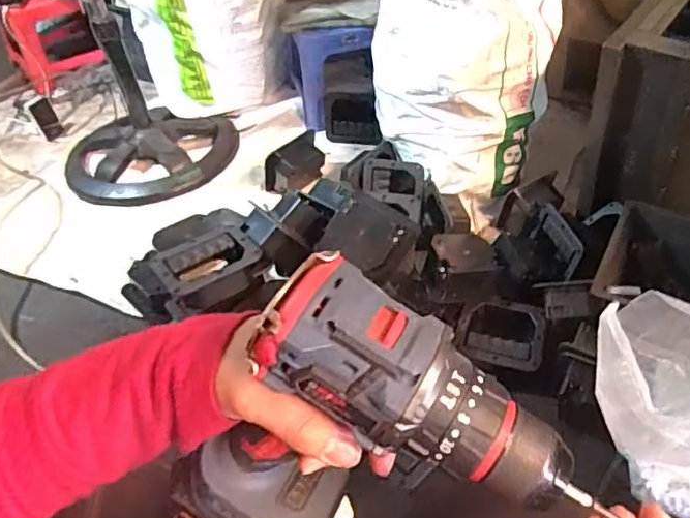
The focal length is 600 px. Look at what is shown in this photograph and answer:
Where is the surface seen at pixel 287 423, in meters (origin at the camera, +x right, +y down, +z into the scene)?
(-0.023, 0.075, 0.304)

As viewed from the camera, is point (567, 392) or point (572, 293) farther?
point (572, 293)

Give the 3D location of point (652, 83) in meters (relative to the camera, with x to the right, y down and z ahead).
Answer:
(0.544, -0.309, 0.948)

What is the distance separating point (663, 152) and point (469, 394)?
0.93m

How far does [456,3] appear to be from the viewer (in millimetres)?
1080

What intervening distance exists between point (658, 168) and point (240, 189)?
968 millimetres

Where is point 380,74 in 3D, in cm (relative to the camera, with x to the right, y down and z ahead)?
(8.0, -39.9, 125.6)

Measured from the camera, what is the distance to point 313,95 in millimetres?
1578

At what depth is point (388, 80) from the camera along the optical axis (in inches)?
48.33

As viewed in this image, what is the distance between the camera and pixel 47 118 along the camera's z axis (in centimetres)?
178.1

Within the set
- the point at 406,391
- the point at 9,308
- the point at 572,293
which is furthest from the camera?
the point at 9,308

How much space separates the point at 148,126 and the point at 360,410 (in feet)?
4.95

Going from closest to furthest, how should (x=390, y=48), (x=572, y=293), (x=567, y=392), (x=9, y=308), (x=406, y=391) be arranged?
(x=406, y=391) < (x=567, y=392) < (x=572, y=293) < (x=390, y=48) < (x=9, y=308)

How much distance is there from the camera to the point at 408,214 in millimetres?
1070

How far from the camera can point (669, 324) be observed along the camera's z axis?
602 mm

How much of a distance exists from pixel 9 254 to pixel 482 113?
103.8cm

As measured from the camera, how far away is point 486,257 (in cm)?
104.6

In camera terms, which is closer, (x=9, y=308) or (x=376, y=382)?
(x=376, y=382)

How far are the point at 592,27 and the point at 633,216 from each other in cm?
63.9

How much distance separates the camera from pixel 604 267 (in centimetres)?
92.2

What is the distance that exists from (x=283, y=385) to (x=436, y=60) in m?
0.94

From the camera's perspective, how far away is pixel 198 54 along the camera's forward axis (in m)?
1.61

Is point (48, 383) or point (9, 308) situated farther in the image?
point (9, 308)
